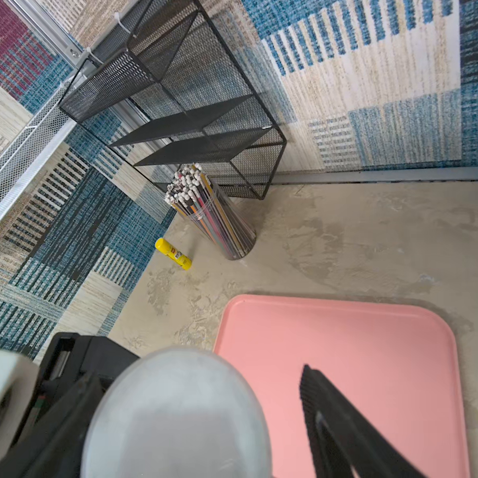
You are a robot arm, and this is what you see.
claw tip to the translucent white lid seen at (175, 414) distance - 1.5 cm.
